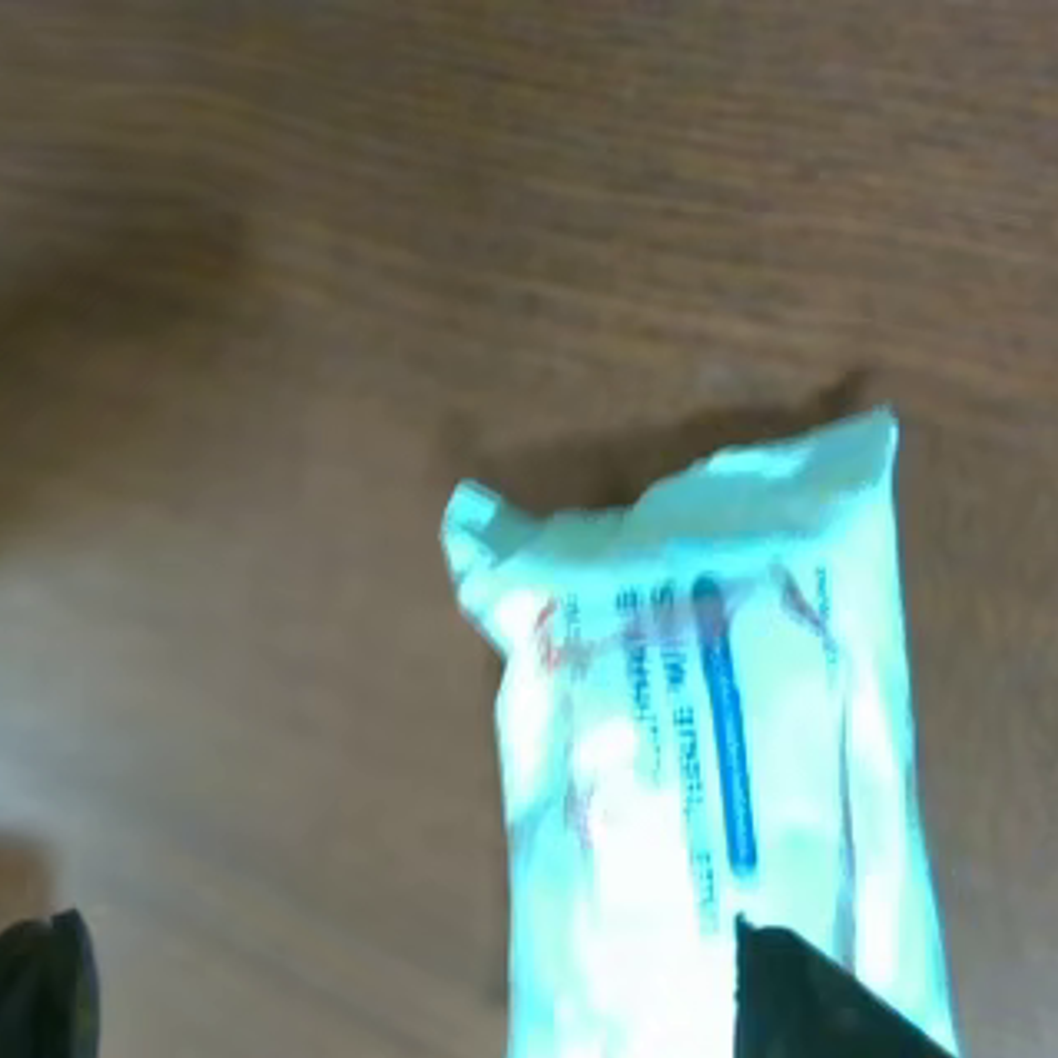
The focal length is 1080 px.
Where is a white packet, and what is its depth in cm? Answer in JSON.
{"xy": [684, 615], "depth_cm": 17.8}
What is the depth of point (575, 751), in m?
0.18
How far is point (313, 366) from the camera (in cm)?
24.0
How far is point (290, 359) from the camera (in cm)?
24.2
